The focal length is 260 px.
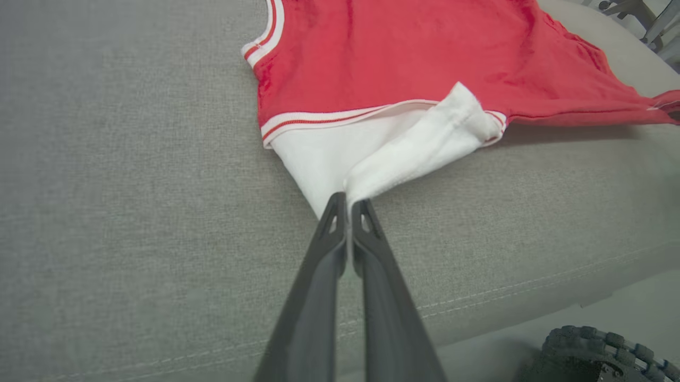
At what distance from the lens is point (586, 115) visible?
240 millimetres

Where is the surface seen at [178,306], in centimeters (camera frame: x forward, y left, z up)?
(13.4, 8.4, -6.6)

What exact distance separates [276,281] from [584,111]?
31.0cm

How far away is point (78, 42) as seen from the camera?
7.34 inches

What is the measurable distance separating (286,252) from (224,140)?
3.30 inches

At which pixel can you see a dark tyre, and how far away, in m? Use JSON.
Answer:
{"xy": [605, 355], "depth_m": 0.331}

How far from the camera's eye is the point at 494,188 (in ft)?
0.660

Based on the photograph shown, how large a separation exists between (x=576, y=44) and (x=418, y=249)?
14.46 inches

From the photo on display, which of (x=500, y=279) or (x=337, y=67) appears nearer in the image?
(x=500, y=279)

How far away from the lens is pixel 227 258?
146 mm

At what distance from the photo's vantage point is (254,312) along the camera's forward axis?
14.1cm

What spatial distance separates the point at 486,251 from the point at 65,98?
0.996 feet

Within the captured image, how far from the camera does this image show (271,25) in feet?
0.731

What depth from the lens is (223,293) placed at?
14.0 cm

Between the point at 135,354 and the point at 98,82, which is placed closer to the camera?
the point at 135,354

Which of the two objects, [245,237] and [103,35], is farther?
[103,35]

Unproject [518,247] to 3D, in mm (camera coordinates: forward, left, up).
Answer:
(189, -132, -49)

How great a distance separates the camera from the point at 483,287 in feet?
0.573
